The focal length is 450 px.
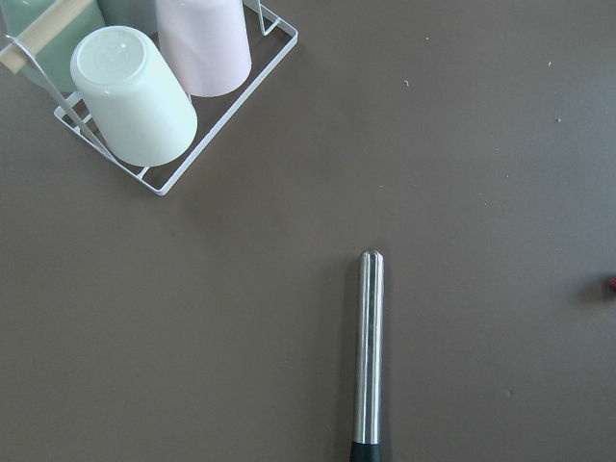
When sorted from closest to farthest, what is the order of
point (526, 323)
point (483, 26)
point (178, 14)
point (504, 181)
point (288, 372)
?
point (178, 14) → point (288, 372) → point (526, 323) → point (504, 181) → point (483, 26)

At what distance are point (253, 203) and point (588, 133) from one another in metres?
0.38

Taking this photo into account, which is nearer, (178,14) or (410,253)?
(178,14)

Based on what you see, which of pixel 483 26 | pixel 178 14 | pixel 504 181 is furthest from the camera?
pixel 483 26

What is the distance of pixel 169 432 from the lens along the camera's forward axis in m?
0.39

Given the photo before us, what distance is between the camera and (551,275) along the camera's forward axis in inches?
18.15

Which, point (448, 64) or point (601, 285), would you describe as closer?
point (601, 285)

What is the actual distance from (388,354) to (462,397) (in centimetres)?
8.1

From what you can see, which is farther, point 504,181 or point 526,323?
point 504,181

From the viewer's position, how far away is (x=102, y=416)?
15.43 inches

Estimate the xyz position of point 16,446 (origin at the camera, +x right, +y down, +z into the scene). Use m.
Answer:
(-0.249, 0.182, 0.380)

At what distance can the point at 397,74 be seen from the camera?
1.625 feet

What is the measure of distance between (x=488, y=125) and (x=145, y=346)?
1.375ft

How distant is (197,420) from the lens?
1.307ft

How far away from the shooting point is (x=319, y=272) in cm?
43.8

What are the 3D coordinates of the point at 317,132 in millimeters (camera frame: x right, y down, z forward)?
(9, -107, 471)

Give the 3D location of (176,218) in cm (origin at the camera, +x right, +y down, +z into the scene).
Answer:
(-12.8, -1.4, 43.6)

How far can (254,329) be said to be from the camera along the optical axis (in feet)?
1.38

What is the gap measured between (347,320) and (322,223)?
0.10m

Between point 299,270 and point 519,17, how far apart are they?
40.0cm

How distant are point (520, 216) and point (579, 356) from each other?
152mm

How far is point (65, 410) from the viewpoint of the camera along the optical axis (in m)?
0.39

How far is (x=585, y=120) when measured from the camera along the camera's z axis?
50.6cm
